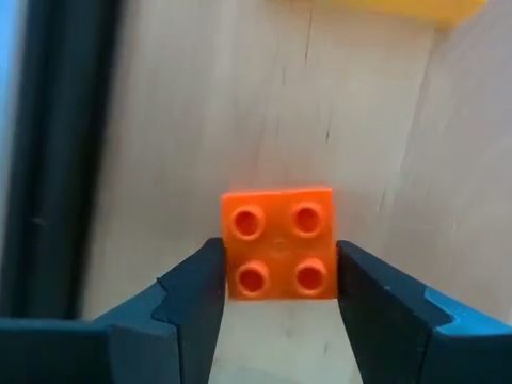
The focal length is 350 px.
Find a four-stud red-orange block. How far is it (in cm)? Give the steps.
Position in the image: (278, 222)
Endpoints: (276, 189), (282, 298)
Span in the image = √((282 − 276)² + (298 − 189)²) = 109 px
Real span ≈ 3.0 cm
Depth = focal length × real span / span in the image = 350 × 3.0 / 109 = 9.6 cm
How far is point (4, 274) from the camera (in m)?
0.113
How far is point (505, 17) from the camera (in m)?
0.108
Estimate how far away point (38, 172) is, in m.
0.110
